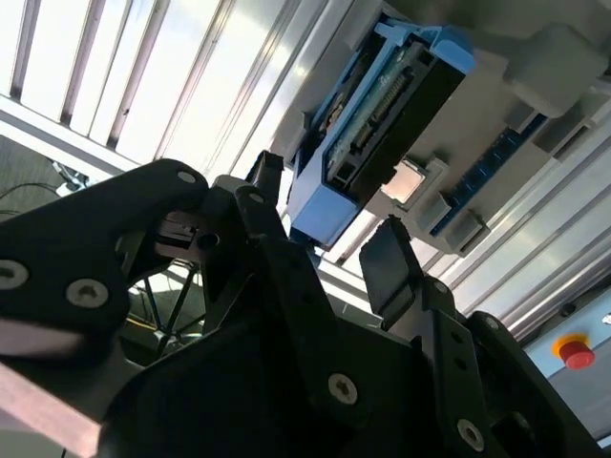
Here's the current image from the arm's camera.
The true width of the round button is 2.7 cm.
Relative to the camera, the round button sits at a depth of 38.1 cm.
